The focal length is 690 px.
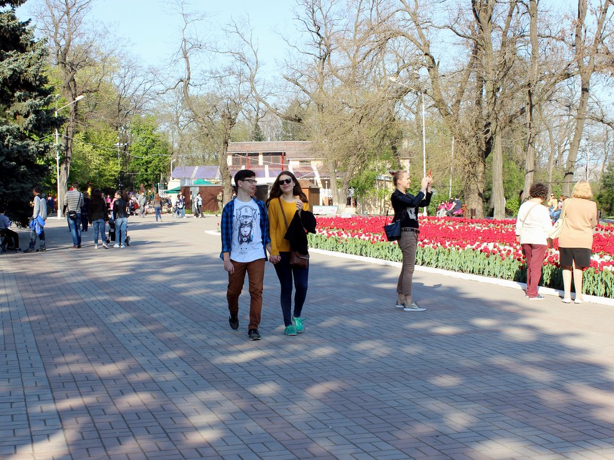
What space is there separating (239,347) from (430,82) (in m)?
22.9

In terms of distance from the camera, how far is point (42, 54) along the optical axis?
884 inches

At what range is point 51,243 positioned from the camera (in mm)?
22922

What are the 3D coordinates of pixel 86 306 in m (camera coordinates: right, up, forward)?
(-3.19, -1.11, 9.84)

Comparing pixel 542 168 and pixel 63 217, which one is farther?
pixel 542 168

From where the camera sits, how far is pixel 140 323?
8.59m

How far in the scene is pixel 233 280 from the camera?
25.5 ft

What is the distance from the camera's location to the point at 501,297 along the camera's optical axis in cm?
1099

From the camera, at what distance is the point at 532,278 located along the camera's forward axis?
10668 millimetres

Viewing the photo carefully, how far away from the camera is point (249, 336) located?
7707 mm

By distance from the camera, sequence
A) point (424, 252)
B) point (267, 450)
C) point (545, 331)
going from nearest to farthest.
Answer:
point (267, 450), point (545, 331), point (424, 252)

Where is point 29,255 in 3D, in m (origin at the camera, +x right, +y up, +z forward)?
(-7.57, -0.69, 18.52)

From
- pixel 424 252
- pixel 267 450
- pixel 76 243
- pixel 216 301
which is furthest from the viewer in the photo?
pixel 76 243

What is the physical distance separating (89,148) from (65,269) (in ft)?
155

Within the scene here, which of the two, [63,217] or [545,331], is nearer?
[545,331]

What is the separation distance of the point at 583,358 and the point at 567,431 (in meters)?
2.34

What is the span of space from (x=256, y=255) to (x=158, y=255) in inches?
421

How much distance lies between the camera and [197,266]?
14.9 m

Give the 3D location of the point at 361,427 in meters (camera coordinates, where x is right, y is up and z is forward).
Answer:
(0.39, -1.42, 4.95)

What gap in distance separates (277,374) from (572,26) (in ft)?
74.7

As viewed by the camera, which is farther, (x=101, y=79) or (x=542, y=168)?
(x=542, y=168)

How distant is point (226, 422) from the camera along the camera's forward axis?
501cm

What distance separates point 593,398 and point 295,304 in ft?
11.5
